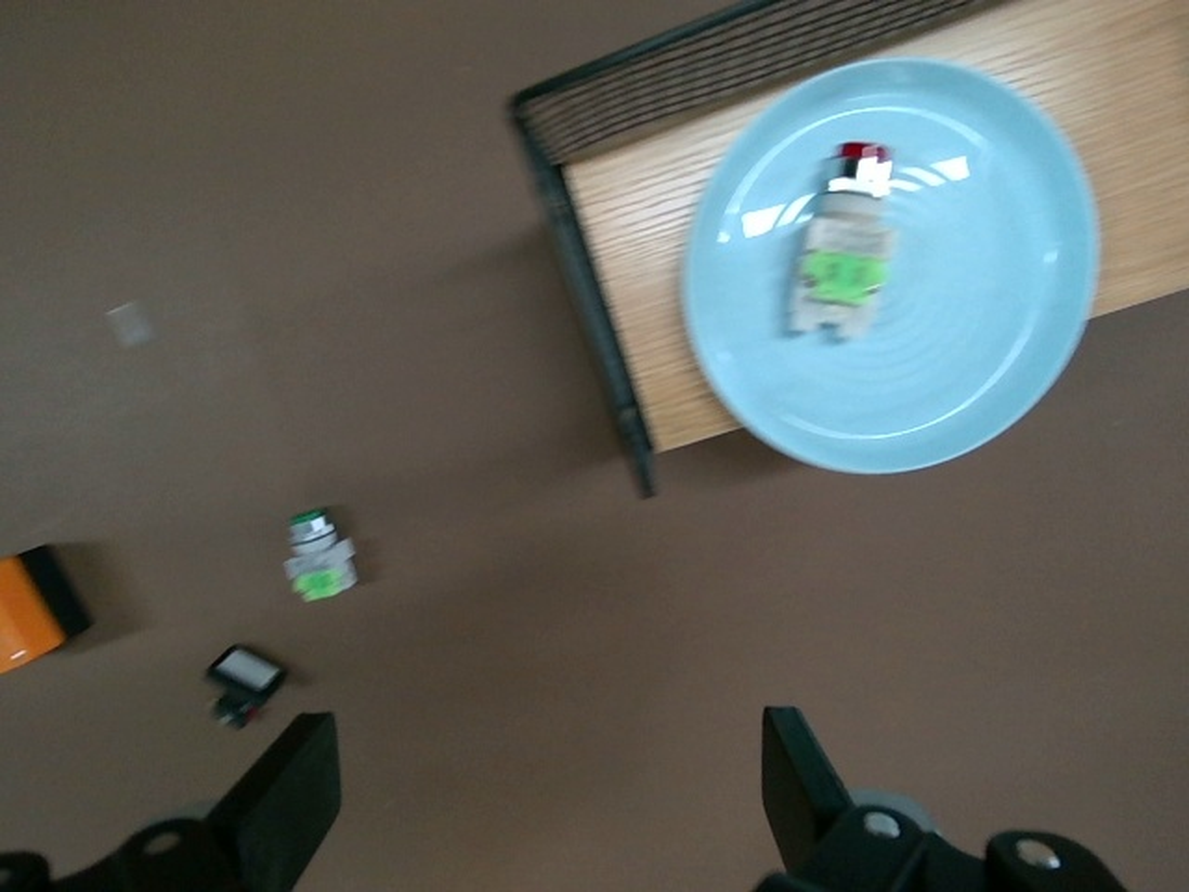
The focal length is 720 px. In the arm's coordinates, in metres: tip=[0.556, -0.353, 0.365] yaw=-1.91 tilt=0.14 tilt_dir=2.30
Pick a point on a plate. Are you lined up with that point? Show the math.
Plate: at (989, 209)
Where the gripper would land: (619, 433)
Gap right in the picture ≈ 0.183 m
Gap up in the picture ≈ 0.134 m
Picture right, in the arm's axes = (cos(yaw), sin(yaw)) = (cos(-1.91), sin(-1.91)) = (-0.333, -0.943)
Picture up, in the arm's axes = (-sin(yaw), cos(yaw)) = (0.943, -0.333)
Move = gap right × picture right + gap up × picture up = 0.183 × (-0.333, -0.943) + 0.134 × (0.943, -0.333) = (0.065, -0.217) m
Target = tip + move = (0.556, -0.353) + (0.065, -0.217) = (0.621, -0.570) m
Length of the move = √(0.065² + (-0.217)²) = 0.227 m
Lined up (within 0.02 m)? 0.227 ≥ 0.02, so no
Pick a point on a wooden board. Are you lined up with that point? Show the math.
Wooden board: at (1100, 64)
Where the gripper would land: (619, 433)
Gap right in the picture ≈ 0.227 m
Gap up in the picture ≈ 0.196 m
Picture right, in the arm's axes = (cos(yaw), sin(yaw)) = (cos(-1.91), sin(-1.91)) = (-0.333, -0.943)
Picture up, in the arm's axes = (-sin(yaw), cos(yaw)) = (0.943, -0.333)
Move = gap right × picture right + gap up × picture up = 0.227 × (-0.333, -0.943) + 0.196 × (0.943, -0.333) = (0.109, -0.279) m
Target = tip + move = (0.556, -0.353) + (0.109, -0.279) = (0.665, -0.632) m
Length of the move = √(0.109² + (-0.279)²) = 0.300 m
Lined up (within 0.02 m)? 0.300 ≥ 0.02, so no
